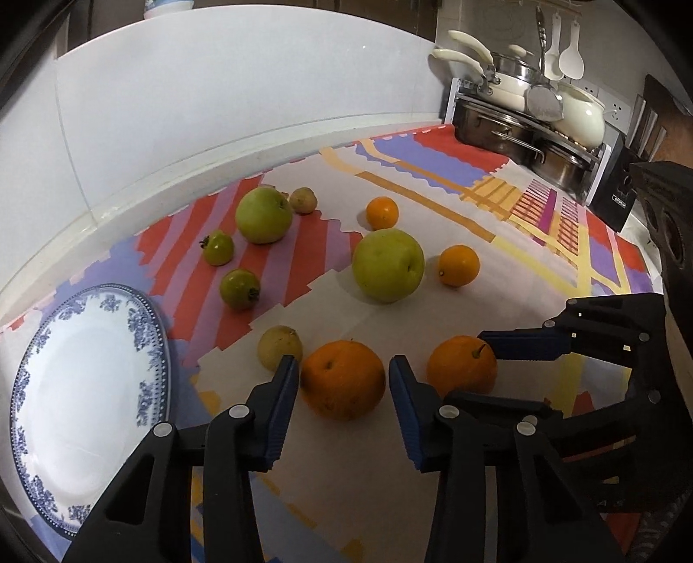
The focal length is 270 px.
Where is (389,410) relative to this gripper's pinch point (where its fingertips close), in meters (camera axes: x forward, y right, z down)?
(0.005, 0.026, 0.029)

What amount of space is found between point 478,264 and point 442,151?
1.225ft

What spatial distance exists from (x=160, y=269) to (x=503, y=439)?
0.267 m

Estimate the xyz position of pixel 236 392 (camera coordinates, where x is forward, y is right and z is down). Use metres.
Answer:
(0.138, -0.062, 0.056)

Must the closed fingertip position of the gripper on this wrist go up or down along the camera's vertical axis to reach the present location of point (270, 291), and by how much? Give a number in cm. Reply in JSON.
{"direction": "up", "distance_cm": 3.7}

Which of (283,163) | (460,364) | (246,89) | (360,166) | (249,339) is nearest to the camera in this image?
(460,364)

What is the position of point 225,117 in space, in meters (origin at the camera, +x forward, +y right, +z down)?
(0.236, -0.137, -0.206)

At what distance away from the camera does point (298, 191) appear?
0.246 metres

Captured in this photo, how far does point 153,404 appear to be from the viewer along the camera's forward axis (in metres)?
0.114

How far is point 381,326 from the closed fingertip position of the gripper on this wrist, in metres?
0.052

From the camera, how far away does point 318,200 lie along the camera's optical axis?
0.280 m

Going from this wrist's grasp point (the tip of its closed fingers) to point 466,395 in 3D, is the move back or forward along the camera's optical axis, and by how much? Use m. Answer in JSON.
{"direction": "back", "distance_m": 0.022}

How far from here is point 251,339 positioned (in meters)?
0.162

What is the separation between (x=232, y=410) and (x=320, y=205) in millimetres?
238

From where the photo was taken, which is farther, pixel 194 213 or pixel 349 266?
pixel 194 213

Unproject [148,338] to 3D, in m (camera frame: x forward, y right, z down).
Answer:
(0.142, -0.131, 0.030)

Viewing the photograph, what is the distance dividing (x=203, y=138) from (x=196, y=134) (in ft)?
0.035

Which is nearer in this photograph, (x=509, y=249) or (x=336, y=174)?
(x=509, y=249)

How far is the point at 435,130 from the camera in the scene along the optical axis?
1.642ft

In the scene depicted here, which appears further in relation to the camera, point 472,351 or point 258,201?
point 258,201

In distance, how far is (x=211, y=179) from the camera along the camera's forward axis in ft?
0.861

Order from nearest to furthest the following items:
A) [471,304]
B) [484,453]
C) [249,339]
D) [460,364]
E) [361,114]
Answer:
[484,453], [460,364], [249,339], [471,304], [361,114]

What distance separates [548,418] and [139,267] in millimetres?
317

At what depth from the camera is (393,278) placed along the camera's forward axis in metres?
0.160

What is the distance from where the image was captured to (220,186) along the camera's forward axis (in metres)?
0.275

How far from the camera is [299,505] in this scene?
0.324ft

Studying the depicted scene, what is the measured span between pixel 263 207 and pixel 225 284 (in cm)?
7.3
